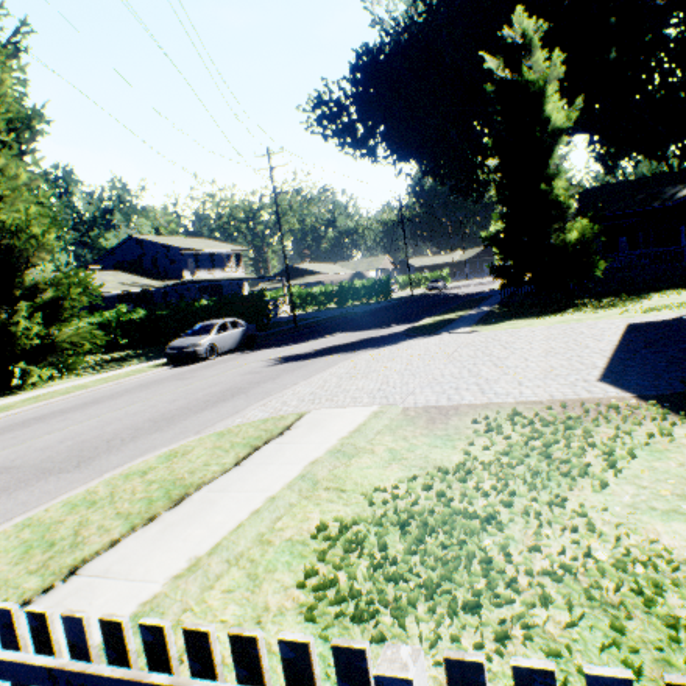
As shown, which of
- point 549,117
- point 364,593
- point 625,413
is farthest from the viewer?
point 549,117

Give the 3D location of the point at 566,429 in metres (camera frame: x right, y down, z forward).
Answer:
(3.16, 1.21, 6.73)

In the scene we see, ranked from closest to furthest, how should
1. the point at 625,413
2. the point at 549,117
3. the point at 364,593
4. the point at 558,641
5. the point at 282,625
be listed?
the point at 558,641, the point at 282,625, the point at 364,593, the point at 625,413, the point at 549,117

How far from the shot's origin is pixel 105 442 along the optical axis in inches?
409

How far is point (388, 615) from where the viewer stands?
380 cm

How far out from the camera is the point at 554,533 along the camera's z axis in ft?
14.0

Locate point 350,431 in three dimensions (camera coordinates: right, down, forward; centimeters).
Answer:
(15, 141, 806)

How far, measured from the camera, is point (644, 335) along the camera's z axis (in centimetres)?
1262

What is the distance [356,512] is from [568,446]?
2787mm

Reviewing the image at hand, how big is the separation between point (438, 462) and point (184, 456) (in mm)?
4147

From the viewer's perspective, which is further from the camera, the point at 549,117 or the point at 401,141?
the point at 401,141

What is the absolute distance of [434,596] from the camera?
3806 mm

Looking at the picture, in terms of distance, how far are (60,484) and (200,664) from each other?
752cm

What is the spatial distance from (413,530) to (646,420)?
421 cm

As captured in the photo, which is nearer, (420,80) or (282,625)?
(282,625)

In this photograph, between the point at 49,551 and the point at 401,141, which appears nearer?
the point at 49,551

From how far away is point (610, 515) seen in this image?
449cm

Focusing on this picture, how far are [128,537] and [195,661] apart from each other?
4.21m

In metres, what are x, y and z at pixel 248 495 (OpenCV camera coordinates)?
(-1.10, 1.82, 6.16)

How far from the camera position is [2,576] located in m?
5.20

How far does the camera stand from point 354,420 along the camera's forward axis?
8.69 m

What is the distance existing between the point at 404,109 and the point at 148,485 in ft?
152

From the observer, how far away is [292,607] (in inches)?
158
